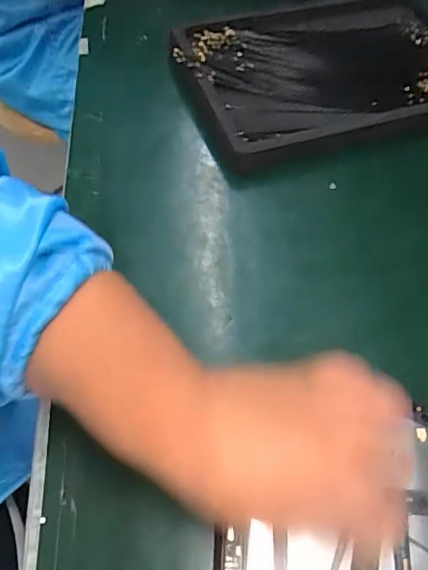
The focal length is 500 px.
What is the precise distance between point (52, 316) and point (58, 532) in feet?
0.410

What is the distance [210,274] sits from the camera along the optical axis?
0.349 metres

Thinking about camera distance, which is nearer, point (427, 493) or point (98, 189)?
point (427, 493)

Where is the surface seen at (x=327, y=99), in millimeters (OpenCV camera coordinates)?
(91, -148, 422)

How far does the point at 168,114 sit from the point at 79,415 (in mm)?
290

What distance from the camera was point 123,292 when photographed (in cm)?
24.2

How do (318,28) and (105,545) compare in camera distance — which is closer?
(105,545)

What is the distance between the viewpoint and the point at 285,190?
0.389 meters

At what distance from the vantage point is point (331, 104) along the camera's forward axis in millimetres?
420

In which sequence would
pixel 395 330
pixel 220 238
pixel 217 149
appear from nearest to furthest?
pixel 395 330 → pixel 220 238 → pixel 217 149

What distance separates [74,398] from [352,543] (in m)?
0.154

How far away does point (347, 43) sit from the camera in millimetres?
471

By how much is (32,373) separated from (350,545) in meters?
0.176

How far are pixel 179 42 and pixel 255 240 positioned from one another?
19.9 centimetres

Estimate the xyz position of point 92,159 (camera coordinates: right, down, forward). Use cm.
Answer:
(-9.1, -9.4, 39.5)

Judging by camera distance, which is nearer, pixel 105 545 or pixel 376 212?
pixel 105 545

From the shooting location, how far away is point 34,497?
0.876 ft

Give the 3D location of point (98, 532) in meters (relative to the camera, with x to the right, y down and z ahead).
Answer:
(-0.063, 0.136, 0.264)

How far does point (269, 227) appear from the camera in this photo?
372 millimetres

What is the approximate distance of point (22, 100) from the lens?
790 millimetres

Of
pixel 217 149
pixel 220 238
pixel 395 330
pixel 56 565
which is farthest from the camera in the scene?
pixel 217 149

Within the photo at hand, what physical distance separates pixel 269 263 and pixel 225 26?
0.229 metres

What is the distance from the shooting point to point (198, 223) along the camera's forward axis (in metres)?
0.369
